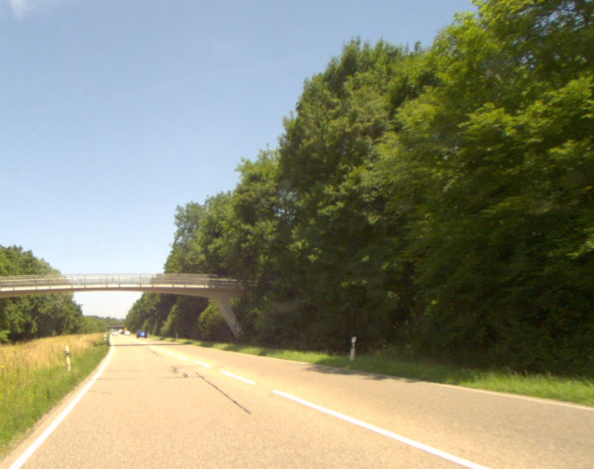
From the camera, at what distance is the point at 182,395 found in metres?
11.6

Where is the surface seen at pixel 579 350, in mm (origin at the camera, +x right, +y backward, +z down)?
(7496, -16318, 3375)

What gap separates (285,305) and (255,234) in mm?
5898

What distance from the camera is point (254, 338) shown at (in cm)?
4363

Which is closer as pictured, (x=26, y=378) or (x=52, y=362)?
(x=26, y=378)

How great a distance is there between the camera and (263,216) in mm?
39596

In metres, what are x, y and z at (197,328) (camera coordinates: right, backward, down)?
(-12.19, -61.19, 11.36)

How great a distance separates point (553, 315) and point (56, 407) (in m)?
14.6

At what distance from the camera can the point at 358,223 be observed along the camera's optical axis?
24838 mm

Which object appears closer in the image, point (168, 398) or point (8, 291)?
point (168, 398)

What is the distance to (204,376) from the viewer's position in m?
16.2

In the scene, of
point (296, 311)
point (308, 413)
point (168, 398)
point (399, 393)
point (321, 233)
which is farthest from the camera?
point (296, 311)

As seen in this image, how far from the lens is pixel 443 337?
23.0 metres

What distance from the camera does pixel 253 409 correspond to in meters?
9.72

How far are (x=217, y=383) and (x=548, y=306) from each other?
10711 millimetres

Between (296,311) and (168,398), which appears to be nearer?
(168,398)

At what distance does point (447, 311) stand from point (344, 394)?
10.1 metres

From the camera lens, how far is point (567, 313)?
17.3 metres

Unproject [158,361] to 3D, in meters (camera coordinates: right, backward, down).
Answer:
(-6.80, -23.83, 6.13)

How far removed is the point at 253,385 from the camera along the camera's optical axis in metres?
13.7

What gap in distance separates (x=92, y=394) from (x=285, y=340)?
2748 cm

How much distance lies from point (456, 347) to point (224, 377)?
412 inches

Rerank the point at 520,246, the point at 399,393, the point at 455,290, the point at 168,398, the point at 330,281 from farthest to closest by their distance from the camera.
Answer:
the point at 330,281 → the point at 455,290 → the point at 520,246 → the point at 399,393 → the point at 168,398
